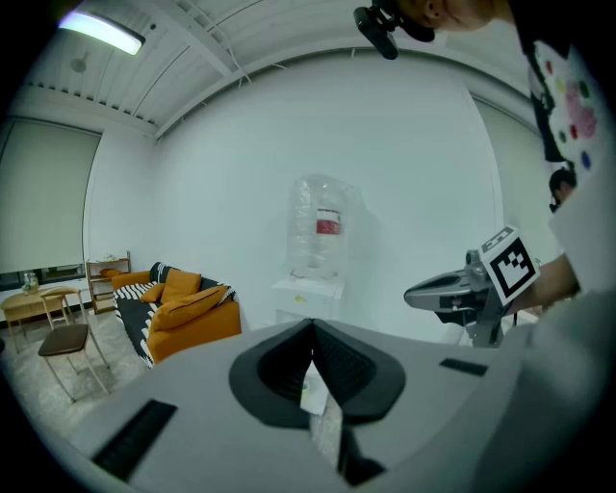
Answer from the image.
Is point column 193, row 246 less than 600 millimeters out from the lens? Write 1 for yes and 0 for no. 0
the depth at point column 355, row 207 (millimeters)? 763 millimeters
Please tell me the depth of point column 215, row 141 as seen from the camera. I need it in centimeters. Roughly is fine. 107 centimeters
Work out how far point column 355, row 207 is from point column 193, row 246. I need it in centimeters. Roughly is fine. 141 centimeters
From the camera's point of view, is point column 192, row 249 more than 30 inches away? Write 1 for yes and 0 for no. 1
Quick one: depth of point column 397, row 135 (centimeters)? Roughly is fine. 66 centimeters
